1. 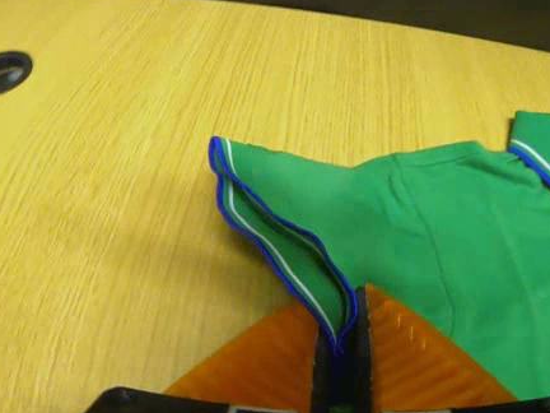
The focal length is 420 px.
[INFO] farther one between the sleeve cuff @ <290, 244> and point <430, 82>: point <430, 82>
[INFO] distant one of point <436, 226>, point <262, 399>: point <436, 226>
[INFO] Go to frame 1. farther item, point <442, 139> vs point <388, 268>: point <442, 139>
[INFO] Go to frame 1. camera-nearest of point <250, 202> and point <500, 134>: point <250, 202>
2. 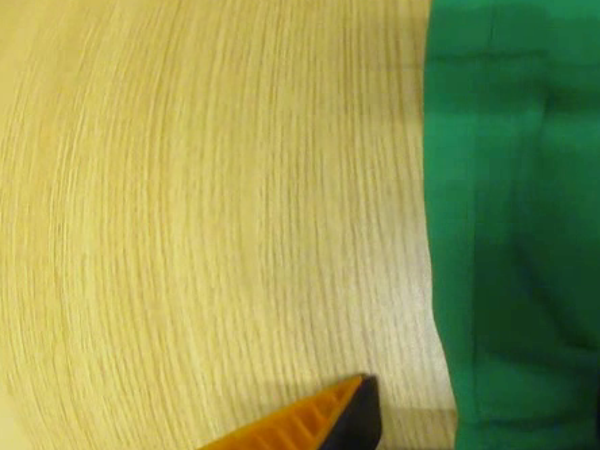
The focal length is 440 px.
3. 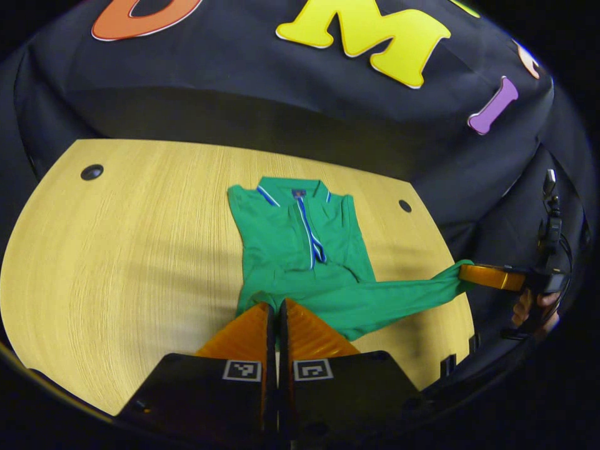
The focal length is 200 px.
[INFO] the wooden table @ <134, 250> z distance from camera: 7.5 inches
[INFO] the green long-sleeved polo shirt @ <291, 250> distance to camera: 10.3 inches
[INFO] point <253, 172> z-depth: 12.9 inches
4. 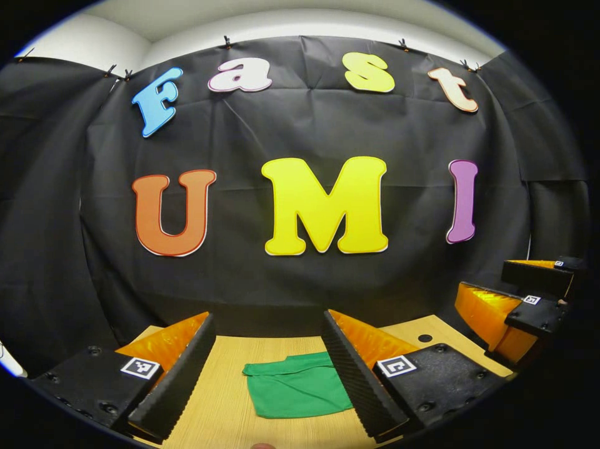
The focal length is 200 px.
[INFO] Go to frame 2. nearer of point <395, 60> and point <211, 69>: point <395, 60>
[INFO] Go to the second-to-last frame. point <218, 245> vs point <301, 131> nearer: point <218, 245>
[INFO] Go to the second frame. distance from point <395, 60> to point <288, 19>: 2.2 inches
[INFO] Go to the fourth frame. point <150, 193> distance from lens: 17.9 inches
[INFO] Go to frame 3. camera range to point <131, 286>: 6.5 inches
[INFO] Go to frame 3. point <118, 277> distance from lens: 6.4 inches
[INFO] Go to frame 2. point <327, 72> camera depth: 6.0 inches
